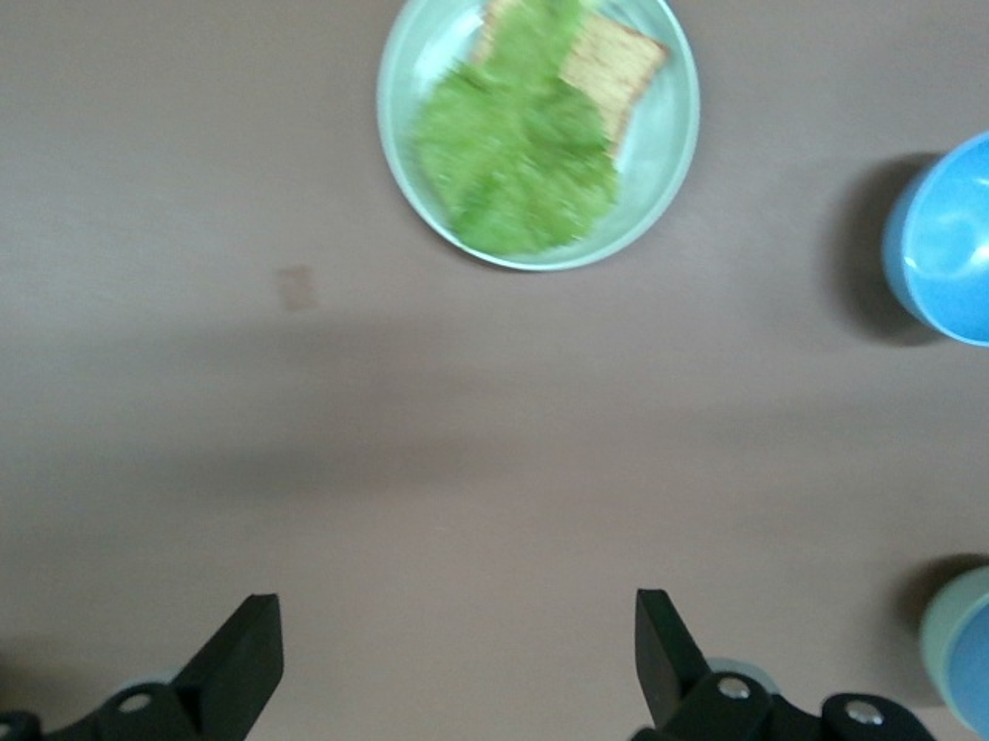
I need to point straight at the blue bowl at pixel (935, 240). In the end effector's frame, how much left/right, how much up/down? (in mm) right 308, up 134
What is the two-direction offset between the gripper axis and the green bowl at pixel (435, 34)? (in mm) left 31, up 261
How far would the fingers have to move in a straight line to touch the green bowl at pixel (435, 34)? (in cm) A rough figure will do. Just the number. 36
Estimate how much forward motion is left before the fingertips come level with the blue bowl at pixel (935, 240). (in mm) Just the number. 255
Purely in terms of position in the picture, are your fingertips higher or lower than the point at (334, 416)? lower
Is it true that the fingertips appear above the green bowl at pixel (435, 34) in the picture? no
